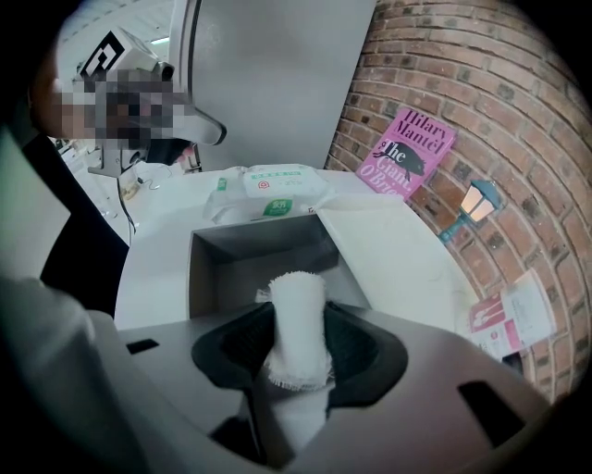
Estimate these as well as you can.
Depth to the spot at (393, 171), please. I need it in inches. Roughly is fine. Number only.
12

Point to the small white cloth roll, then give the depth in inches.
(299, 301), 4 in

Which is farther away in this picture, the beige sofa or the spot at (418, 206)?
Not in the image

